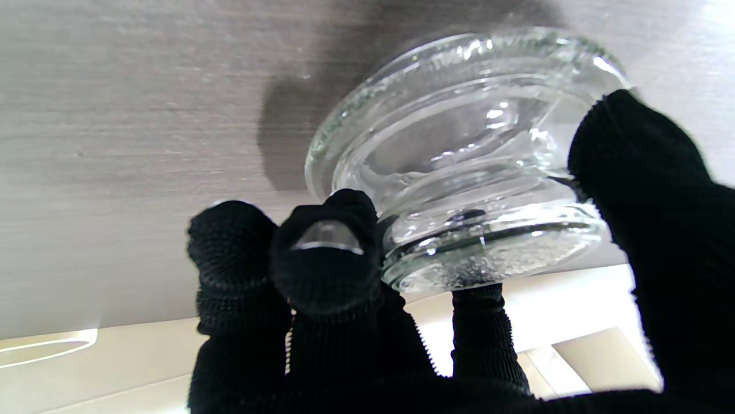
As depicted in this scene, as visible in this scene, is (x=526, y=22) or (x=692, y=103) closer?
(x=526, y=22)

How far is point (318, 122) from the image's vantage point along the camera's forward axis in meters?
0.088

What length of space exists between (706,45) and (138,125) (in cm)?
16.0

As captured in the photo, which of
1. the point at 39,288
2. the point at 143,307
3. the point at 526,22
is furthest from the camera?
the point at 143,307

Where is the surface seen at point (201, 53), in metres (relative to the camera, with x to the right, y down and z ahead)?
(-0.038, -0.033, 0.069)

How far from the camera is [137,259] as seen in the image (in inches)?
6.27

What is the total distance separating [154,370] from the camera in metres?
0.273

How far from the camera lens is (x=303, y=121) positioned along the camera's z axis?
0.091 meters

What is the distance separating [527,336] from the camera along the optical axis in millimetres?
316

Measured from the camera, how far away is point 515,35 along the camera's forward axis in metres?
0.071

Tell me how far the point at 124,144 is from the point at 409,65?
8.3 centimetres

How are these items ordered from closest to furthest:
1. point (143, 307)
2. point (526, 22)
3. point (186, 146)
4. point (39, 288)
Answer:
1. point (526, 22)
2. point (186, 146)
3. point (39, 288)
4. point (143, 307)

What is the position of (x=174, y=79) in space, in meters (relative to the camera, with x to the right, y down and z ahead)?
(-0.047, -0.029, 0.074)

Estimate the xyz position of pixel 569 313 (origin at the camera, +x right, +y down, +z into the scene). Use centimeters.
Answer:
(21.0, 11.8, 33.7)

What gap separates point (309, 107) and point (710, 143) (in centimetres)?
17.6

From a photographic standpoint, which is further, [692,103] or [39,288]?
[39,288]

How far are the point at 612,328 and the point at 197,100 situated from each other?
1.411ft

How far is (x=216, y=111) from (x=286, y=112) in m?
0.018

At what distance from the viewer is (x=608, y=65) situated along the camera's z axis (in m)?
0.082

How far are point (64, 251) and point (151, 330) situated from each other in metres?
0.186

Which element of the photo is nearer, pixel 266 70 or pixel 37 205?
pixel 266 70

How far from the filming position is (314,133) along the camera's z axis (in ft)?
0.299

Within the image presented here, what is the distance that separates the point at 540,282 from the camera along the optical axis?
354 mm
